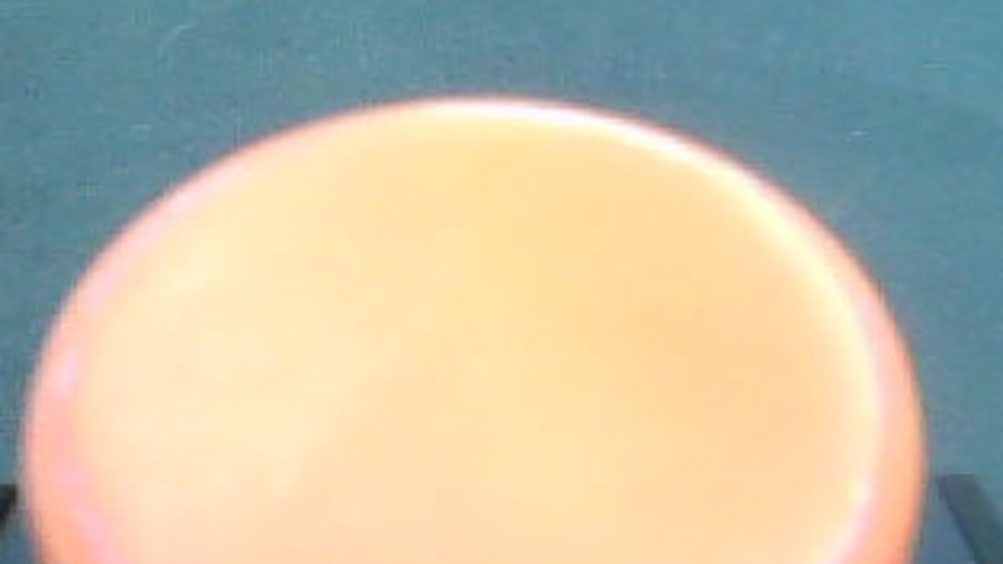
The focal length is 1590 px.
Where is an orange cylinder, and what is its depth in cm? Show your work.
Pixel: (475, 434)
Edges: (33, 535), (911, 535)
Size in pixels = 911 - 33 = 878 px
True size: about 4.6 cm
Distance = focal length * true size / size in pixels = 1590 * 4.6 / 878 = 8.3 cm
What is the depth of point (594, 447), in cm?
8.6
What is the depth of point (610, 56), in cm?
66.3
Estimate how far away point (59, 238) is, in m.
0.583
